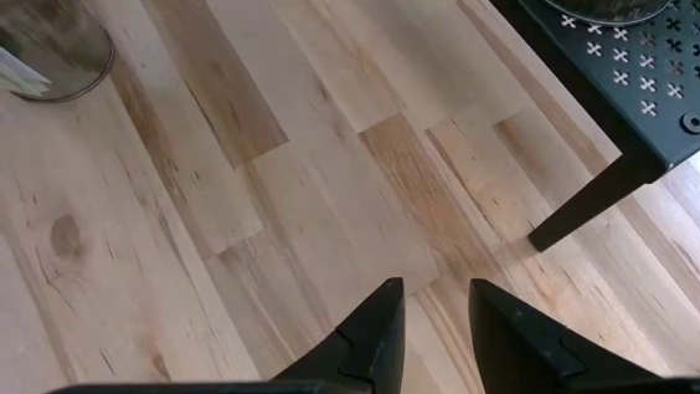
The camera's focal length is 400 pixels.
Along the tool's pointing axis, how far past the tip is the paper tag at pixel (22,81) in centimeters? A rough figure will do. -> 20
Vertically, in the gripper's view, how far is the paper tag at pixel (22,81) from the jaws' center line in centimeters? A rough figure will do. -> 5 up
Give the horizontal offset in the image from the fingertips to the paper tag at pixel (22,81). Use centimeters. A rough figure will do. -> 28 to the left
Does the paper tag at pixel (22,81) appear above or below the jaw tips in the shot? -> above
